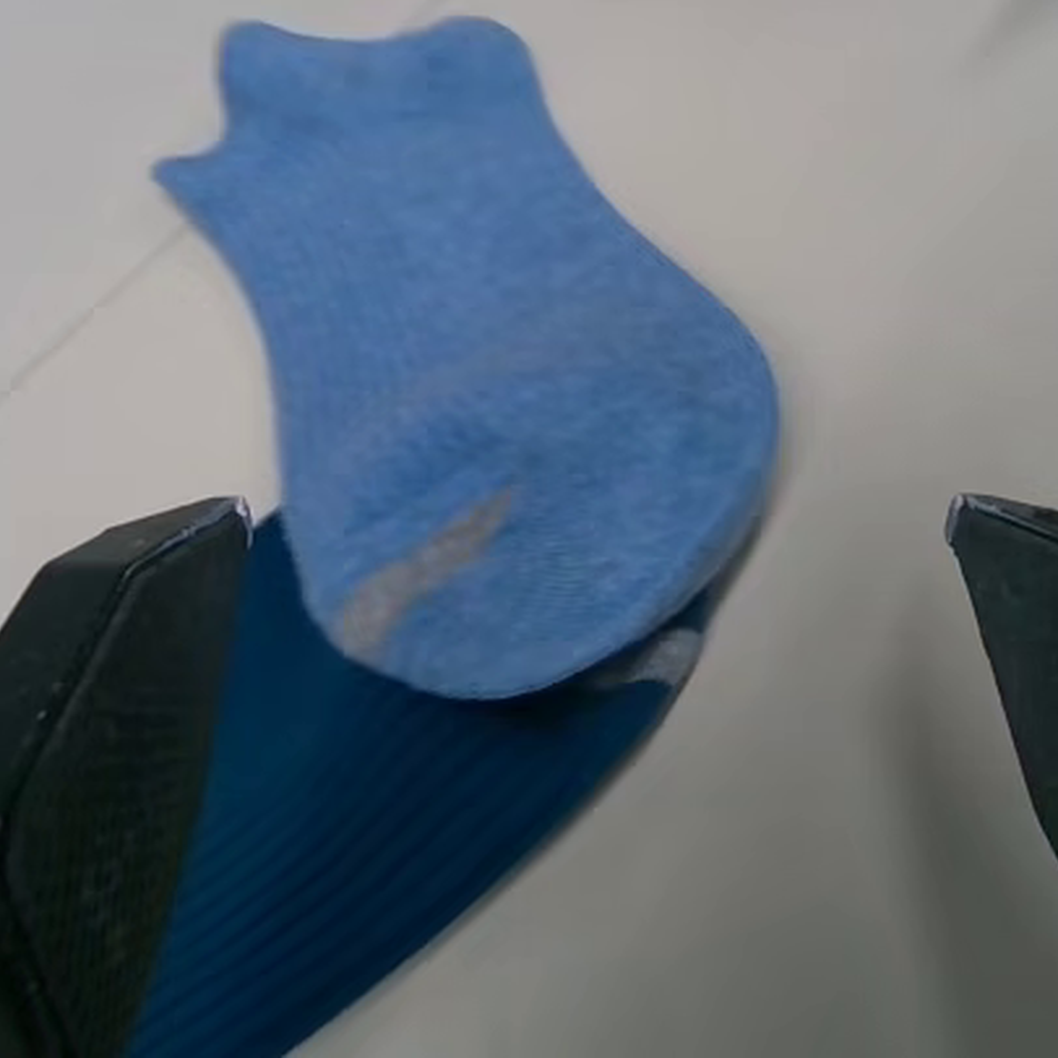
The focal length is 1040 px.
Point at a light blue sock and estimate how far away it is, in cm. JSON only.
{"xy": [530, 418], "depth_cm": 16.7}
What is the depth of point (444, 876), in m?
0.138
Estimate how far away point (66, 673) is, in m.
0.064
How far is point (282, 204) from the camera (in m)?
0.242
